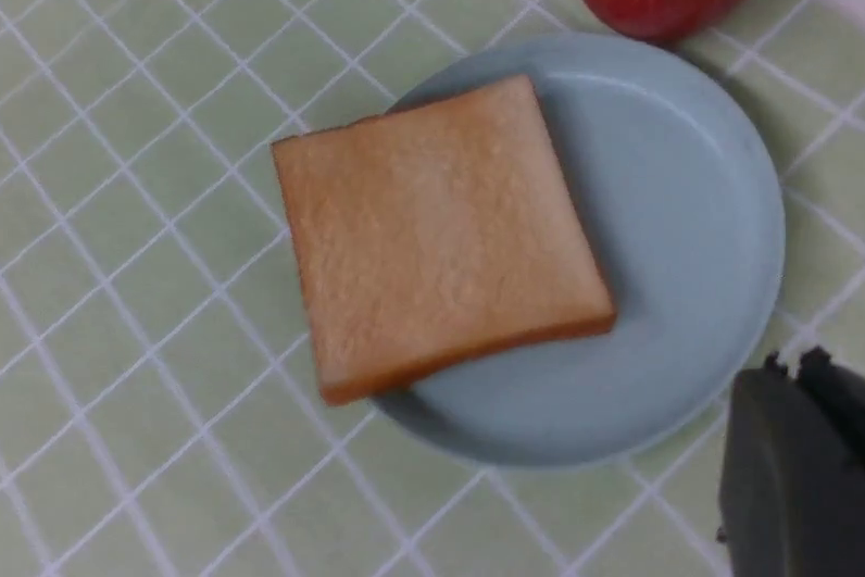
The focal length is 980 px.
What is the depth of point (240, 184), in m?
0.503
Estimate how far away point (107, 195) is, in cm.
52.8
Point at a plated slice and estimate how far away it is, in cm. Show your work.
Location: (434, 229)
Edges: (299, 275), (571, 201)
Size in pixels = √((571 - 299)² + (275 - 201)²) = 282 px
Physical size ≈ 11.8 cm
Distance from the camera = focal length · physical size / size in pixels = 980 · 11.8 / 282 = 41.0 cm
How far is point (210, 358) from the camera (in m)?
0.458
